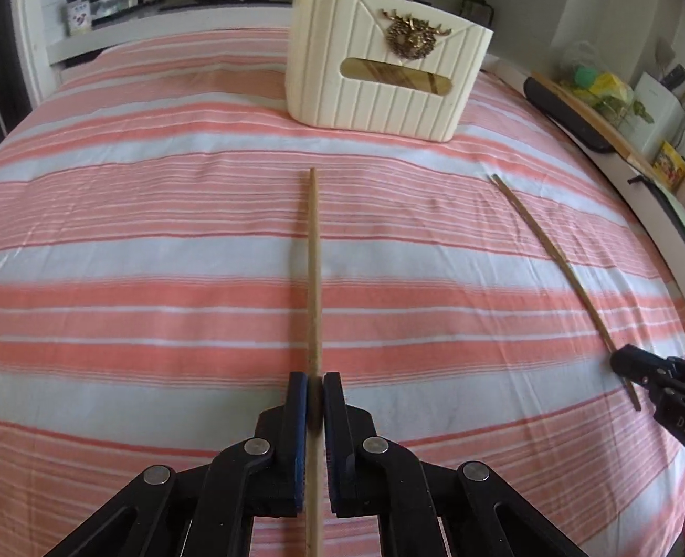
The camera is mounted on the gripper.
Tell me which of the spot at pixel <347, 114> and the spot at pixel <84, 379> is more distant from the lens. the spot at pixel <347, 114>
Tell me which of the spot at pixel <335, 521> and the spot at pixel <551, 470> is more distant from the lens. the spot at pixel <551, 470>
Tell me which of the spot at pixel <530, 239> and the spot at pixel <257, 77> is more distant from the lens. the spot at pixel <257, 77>
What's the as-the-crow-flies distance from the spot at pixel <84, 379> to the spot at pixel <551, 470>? around 22.5 cm
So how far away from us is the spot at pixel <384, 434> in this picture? around 11.8 cm
